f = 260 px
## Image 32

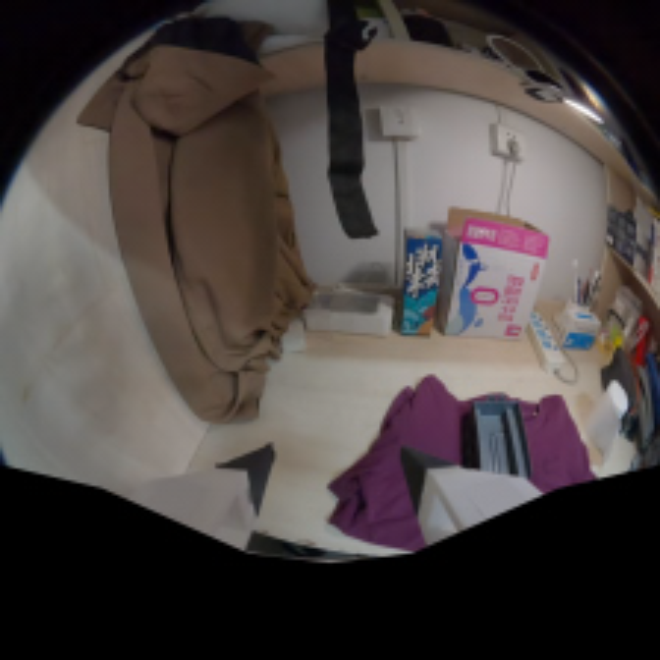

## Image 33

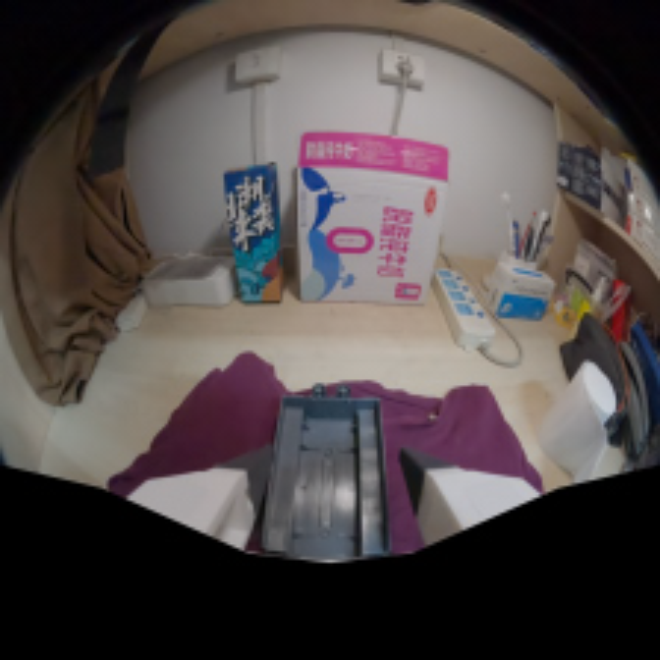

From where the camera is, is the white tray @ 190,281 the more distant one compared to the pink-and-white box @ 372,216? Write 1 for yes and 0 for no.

1

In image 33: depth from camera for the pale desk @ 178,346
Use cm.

35.4

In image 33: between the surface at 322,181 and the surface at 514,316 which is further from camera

surface at 514,316

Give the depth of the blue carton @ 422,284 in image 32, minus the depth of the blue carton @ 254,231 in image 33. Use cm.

13.8

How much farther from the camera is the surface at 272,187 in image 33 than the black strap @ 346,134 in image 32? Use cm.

8.3

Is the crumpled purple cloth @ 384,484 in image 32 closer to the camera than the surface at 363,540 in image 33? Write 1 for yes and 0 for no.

0

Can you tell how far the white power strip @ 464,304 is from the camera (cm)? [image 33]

40.1

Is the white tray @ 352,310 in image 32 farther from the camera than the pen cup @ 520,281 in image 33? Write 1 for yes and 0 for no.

1

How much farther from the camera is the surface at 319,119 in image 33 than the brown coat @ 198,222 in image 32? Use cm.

11.2

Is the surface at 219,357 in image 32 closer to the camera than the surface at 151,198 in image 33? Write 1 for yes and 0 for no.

1

